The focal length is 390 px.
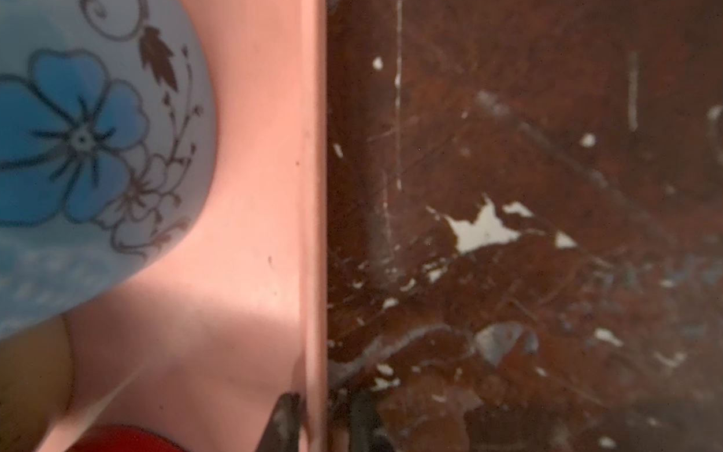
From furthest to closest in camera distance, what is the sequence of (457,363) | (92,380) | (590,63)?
(92,380) > (457,363) > (590,63)

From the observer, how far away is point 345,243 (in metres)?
0.09

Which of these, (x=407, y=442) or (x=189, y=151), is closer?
(x=189, y=151)

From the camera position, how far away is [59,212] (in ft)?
0.17

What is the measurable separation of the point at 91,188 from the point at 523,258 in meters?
0.08

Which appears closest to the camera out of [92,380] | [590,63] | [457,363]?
[590,63]

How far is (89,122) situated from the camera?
54 mm

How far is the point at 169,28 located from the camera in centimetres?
7.1

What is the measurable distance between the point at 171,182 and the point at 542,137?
72 millimetres

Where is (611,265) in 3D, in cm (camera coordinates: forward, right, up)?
(7.9, 4.6, -0.6)

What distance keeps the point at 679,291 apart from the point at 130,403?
0.14 meters

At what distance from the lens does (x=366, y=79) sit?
0.08 meters

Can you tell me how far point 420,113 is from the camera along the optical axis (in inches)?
3.09

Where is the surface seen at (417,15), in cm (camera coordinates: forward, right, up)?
(7.3, 1.0, 3.8)

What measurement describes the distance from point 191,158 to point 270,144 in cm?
1.7

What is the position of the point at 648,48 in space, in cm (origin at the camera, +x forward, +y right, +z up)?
(6.8, 4.7, 2.8)

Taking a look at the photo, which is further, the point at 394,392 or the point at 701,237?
the point at 394,392

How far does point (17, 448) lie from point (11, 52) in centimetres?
10.9

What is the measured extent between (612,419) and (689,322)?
0.02 m

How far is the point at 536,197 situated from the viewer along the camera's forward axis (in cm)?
7.8

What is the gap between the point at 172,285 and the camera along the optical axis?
101 mm

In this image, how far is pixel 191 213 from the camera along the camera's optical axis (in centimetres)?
8.7

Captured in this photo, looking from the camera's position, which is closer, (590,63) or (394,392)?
(590,63)
